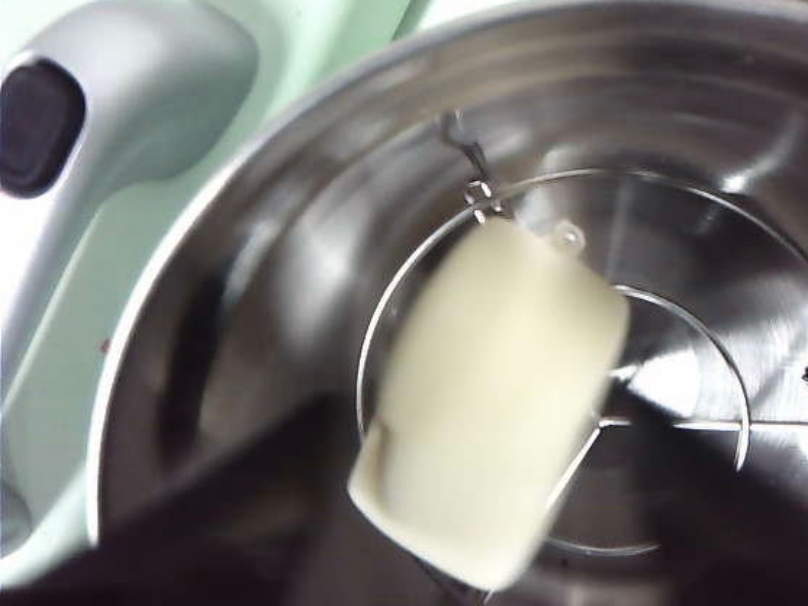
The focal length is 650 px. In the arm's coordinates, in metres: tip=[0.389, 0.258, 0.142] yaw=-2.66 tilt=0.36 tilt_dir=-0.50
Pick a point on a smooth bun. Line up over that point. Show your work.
Smooth bun: pixel (486, 405)
Where the gripper would land: (481, 413)
Gap right in the image ≈ 0.004 m
Gap up in the image ≈ 0.008 m
Image right, in the arm's axes = (cos(yaw), sin(yaw)) = (cos(-2.66), sin(-2.66)) = (-0.886, -0.463)
Image up, in the arm's axes = (-sin(yaw), cos(yaw)) = (0.463, -0.886)
Move = gap right * image right + gap up * image up = 0.004 * (-0.886, -0.463) + 0.008 * (0.463, -0.886) = (0.000, -0.009) m
Goal = tip + move = (0.389, 0.258) + (0.000, -0.009) = (0.389, 0.249) m
Length of the move = sqrt(0.000^2 + (-0.009)^2) = 0.009 m
Lined up before moving (within 0.02 m)? 0.009 < 0.02, so yes
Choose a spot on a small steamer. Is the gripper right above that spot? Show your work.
Small steamer: pixel (633, 174)
Where the gripper would land: (481, 413)
Gap right in the image ≈ 0.027 m
Gap up in the image ≈ 0.046 m
Image right, in the arm's axes = (cos(yaw), sin(yaw)) = (cos(-2.66), sin(-2.66)) = (-0.886, -0.463)
Image up, in the arm's axes = (-sin(yaw), cos(yaw)) = (0.463, -0.886)
Move = gap right * image right + gap up * image up = 0.027 * (-0.886, -0.463) + 0.046 * (0.463, -0.886) = (-0.003, -0.053) m
Goal = tip + move = (0.389, 0.258) + (-0.003, -0.053) = (0.386, 0.205) m
Length of the move = sqrt((-0.003)^2 + (-0.053)^2) = 0.053 m
Lined up (within 0.02 m)? 0.053 >= 0.02, so no
